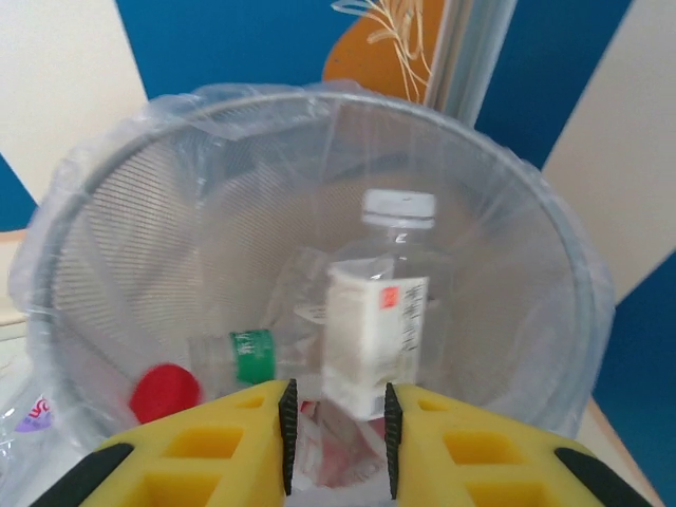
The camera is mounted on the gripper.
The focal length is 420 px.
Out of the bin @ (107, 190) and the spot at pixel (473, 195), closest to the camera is the bin @ (107, 190).
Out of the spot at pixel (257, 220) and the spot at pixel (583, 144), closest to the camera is the spot at pixel (583, 144).
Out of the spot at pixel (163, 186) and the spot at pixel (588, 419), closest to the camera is the spot at pixel (163, 186).
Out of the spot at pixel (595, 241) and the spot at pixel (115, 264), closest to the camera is the spot at pixel (115, 264).
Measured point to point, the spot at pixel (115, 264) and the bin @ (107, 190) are 41 millimeters apart.
